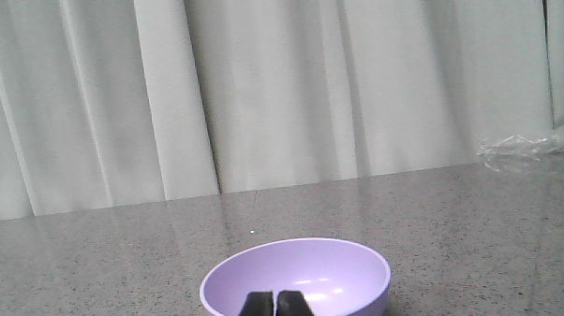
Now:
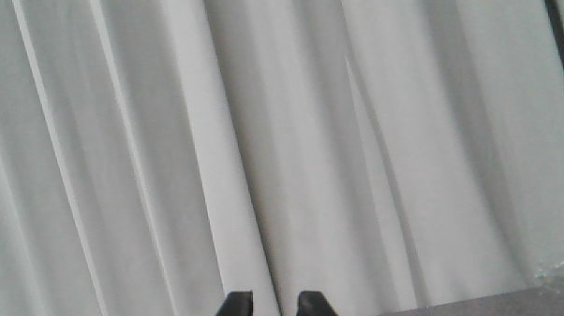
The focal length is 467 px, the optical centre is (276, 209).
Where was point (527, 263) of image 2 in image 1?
[470, 140]
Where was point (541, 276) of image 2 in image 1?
[481, 154]
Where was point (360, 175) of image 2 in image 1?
[312, 30]
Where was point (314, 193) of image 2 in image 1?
[261, 46]
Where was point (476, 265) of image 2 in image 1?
[420, 139]
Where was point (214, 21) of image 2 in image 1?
out of view
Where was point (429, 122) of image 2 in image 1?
out of view
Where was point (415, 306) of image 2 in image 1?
[355, 177]
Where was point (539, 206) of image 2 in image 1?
[489, 80]
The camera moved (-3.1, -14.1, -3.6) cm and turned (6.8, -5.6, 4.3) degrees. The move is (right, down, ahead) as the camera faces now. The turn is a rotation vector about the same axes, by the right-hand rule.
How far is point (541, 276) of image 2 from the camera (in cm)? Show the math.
Match in image 1: (481, 154)
Lens distortion: small
Corrected for the turn = (481, 154) rotated by (-6.8, 5.6, -4.3) degrees = (533, 191)
Parallax in y = 191 - 276 = -85 px
Pixels from centre = 191 - 209 = -18 px
Depth = (focal length * move down - pixels from centre * move ahead) / parallax = (467 * (-14.1) - (-18) * (-3.6)) / (-85) = (-6584.7 - 64.8) / (-85) = -6649.5 / (-85) = 78.2 cm
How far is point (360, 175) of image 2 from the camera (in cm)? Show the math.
Match in image 1: (312, 30)
Lens distortion: small
Corrected for the turn = (312, 30) rotated by (-6.8, 5.6, -4.3) degrees = (345, 86)
Parallax in y = 86 - 175 = -89 px
Pixels from centre = 86 - 209 = -123 px
Depth = (focal length * move down - pixels from centre * move ahead) / parallax = (467 * (-14.1) - (-123) * (-3.6)) / (-89) = (-6584.7 - 442.8) / (-89) = -7027.5 / (-89) = 79.0 cm
